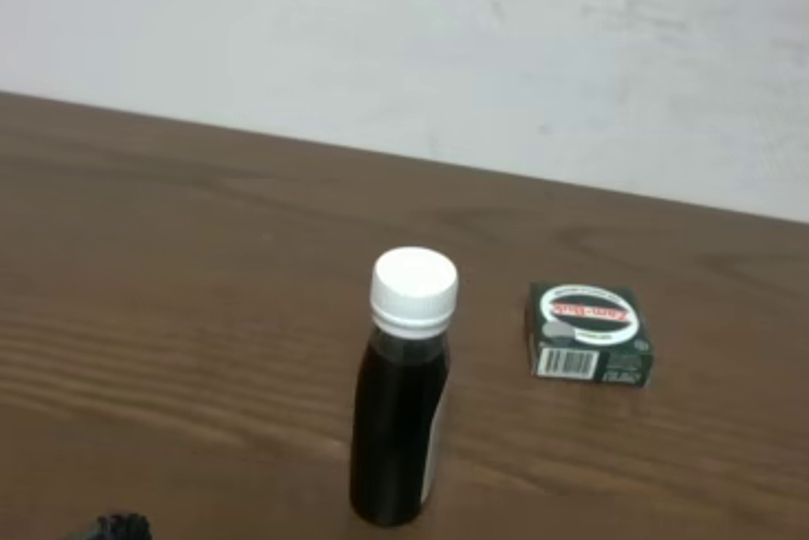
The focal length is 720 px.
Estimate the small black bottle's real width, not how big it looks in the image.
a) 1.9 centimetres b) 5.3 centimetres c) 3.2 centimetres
c
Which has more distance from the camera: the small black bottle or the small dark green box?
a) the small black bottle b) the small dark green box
b
